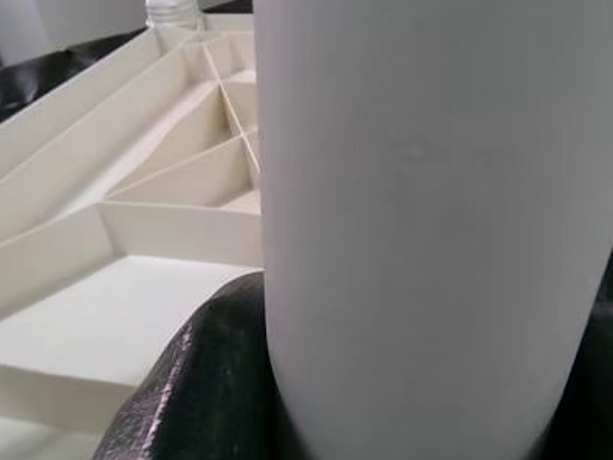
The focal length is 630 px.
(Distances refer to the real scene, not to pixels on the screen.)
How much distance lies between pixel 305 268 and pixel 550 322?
0.023 m

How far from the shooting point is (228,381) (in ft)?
0.206

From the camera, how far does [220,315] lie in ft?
0.232

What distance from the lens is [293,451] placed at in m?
0.068

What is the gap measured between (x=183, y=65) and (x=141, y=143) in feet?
0.349

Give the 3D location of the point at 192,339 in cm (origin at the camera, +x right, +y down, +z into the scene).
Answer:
(-1.2, 1.2, 6.8)

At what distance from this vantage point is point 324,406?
0.062 metres

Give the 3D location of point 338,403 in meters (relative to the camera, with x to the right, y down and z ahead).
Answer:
(0.003, 0.017, 0.061)

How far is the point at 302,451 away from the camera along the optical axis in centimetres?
6.7

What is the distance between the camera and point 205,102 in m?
0.368

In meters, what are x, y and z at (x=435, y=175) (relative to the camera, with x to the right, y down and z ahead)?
(0.011, -0.004, 0.051)

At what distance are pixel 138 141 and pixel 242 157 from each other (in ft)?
0.270

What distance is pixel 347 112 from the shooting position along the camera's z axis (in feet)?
0.171

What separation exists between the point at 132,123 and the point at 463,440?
34.9 centimetres

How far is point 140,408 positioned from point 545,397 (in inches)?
1.59

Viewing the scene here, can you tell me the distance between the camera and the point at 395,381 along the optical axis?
0.057 metres

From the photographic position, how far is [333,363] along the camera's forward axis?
59 millimetres

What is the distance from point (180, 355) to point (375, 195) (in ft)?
0.093
